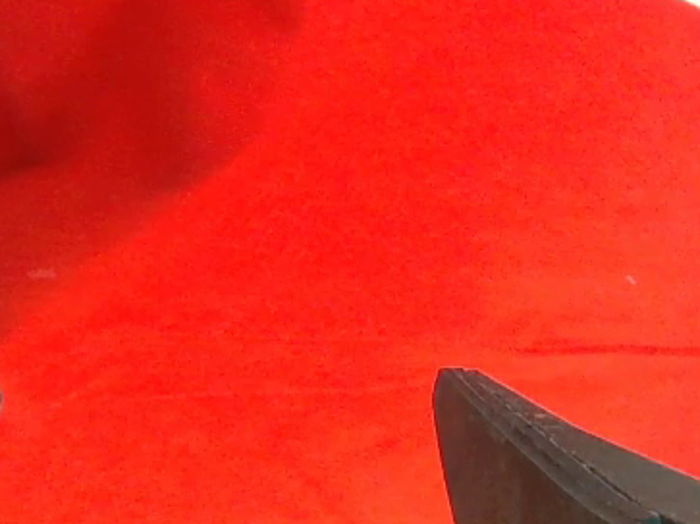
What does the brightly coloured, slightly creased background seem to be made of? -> fabric
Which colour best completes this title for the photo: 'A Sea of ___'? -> Red
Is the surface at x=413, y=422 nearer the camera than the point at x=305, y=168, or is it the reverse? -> point at x=305, y=168
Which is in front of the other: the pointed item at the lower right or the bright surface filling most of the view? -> the pointed item
